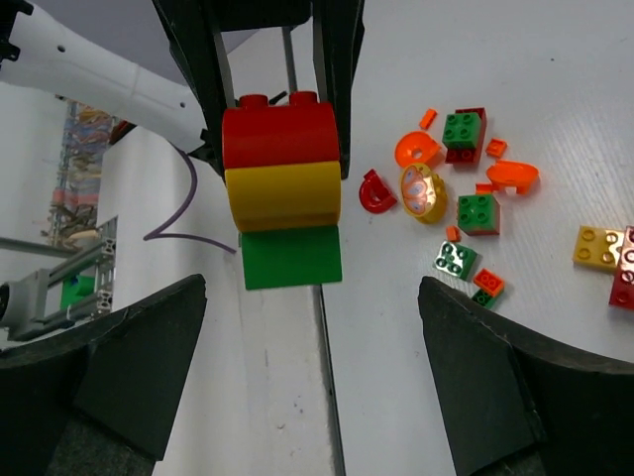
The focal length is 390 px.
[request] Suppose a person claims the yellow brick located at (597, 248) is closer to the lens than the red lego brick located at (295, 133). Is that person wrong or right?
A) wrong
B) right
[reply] A
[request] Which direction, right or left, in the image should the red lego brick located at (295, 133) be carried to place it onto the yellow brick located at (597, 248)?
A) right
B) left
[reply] A
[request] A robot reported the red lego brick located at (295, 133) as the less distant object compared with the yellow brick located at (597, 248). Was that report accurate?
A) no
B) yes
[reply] B
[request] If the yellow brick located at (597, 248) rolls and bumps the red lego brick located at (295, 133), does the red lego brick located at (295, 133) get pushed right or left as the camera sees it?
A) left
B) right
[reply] A
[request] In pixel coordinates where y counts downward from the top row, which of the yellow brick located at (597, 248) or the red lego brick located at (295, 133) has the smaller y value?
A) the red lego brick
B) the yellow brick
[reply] A
